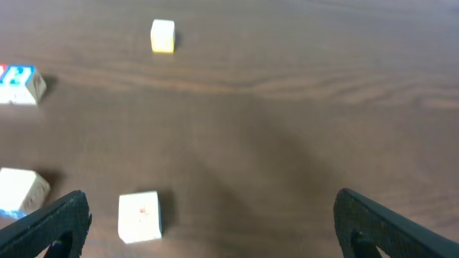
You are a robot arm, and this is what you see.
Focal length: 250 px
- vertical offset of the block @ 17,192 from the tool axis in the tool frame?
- 6.5 cm down.
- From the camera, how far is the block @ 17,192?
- Around 19.7 cm.
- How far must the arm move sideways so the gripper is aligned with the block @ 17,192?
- 15.1 cm left.
